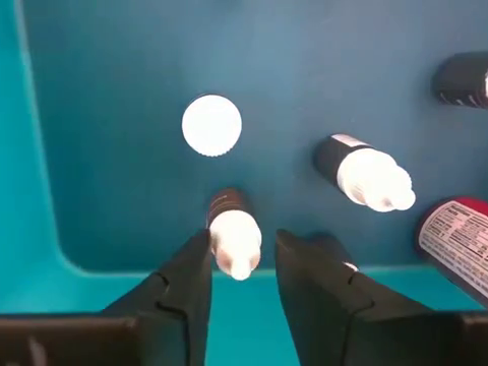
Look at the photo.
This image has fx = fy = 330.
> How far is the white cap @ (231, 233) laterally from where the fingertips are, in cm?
left by 0.4 centimetres
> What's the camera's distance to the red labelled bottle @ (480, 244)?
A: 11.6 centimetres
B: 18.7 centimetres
A
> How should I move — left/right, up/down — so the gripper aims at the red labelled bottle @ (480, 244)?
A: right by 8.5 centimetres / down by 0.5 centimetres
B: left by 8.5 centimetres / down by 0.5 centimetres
A
